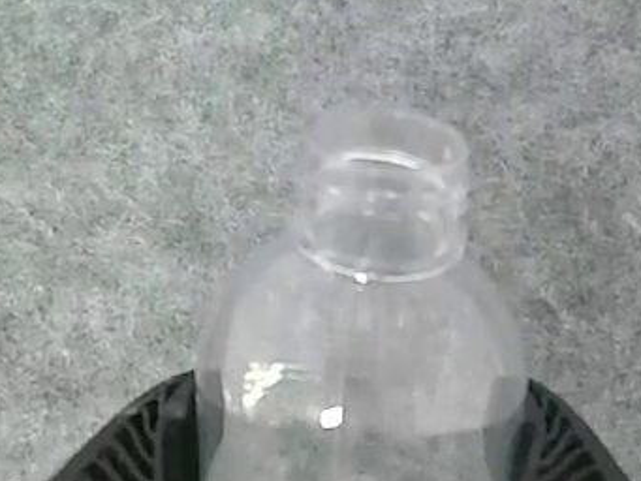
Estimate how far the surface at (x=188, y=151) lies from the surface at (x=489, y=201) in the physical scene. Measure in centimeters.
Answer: approx. 8.1 cm
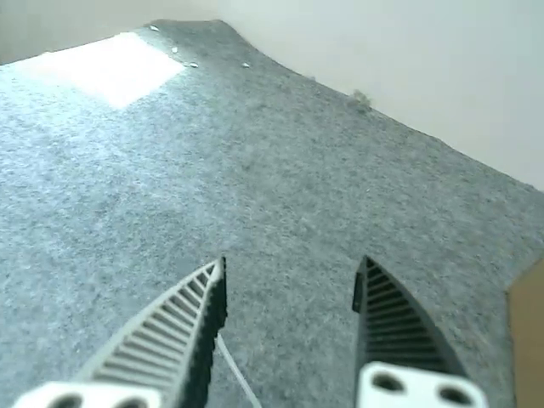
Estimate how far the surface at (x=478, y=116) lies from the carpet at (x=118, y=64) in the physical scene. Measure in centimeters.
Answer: approx. 39.4 cm
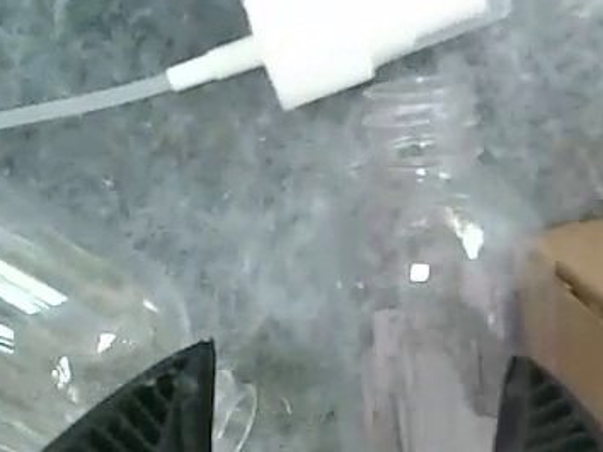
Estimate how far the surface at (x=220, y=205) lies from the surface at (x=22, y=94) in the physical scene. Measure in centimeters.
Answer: approx. 4.1 cm
